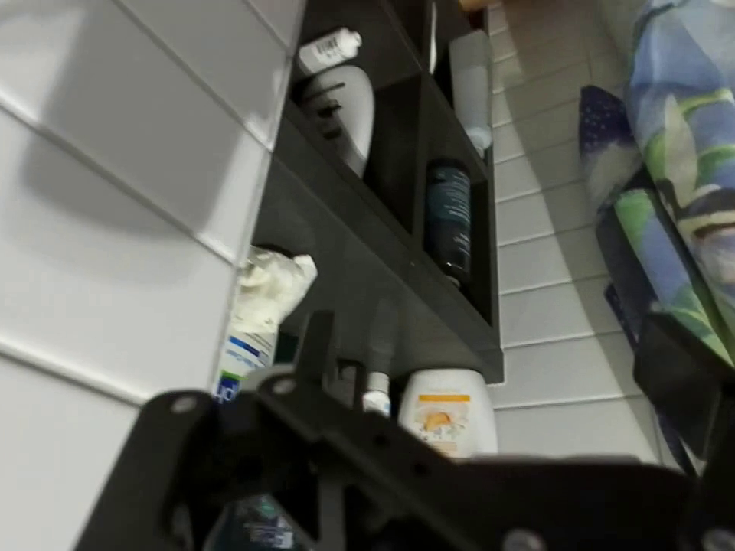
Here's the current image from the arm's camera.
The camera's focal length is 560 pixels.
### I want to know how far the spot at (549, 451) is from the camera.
0.599 m.

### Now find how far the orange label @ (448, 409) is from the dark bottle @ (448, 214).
0.257 m.

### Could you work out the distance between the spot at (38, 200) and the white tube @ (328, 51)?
0.467 m.

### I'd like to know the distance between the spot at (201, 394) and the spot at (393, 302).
0.411 m.

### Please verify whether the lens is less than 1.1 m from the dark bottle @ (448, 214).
Yes.

